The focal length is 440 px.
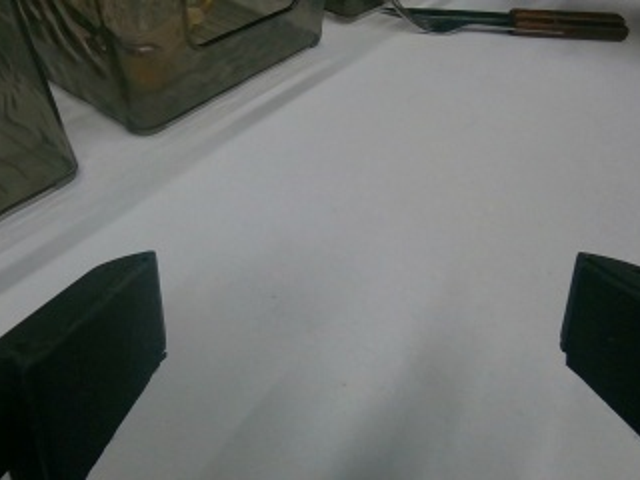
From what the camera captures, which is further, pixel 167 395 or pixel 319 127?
pixel 319 127

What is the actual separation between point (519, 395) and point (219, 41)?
0.655 ft

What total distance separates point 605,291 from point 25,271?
0.567 feet

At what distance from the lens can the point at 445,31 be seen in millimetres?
323

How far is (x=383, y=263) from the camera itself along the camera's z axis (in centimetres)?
17.2

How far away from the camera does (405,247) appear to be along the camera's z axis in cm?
17.9

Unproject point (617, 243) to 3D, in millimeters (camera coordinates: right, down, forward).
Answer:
(135, 1, 195)

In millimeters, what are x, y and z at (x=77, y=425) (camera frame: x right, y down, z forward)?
(-35, 27, 63)

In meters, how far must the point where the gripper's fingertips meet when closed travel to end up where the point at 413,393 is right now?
0.052

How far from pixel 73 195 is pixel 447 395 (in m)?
0.163

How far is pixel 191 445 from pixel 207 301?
48 mm

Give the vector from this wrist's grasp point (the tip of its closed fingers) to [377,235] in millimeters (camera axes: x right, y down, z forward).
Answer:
(14, -10, 68)

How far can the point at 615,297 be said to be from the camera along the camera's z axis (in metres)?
0.075

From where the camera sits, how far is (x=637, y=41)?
352mm

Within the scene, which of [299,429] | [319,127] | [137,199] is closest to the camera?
[299,429]

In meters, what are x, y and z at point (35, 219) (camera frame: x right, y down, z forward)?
(-0.111, -0.008, 0.168)

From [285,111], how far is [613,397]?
0.198 m

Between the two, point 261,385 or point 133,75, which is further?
point 133,75

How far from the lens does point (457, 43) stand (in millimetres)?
313

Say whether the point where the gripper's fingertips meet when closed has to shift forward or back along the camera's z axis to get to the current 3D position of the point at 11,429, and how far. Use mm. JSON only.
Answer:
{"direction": "back", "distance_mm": 59}

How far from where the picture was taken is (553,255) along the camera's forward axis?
0.609 ft

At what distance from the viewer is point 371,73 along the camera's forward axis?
0.887ft

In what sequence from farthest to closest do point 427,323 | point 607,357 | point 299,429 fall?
point 427,323
point 299,429
point 607,357

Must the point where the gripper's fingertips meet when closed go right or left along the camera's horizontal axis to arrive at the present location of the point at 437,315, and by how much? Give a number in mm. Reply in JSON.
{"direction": "right", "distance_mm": 33}

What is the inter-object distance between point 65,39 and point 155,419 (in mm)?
170

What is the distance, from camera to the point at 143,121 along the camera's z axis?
0.660 feet

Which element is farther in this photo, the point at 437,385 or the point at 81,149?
the point at 81,149
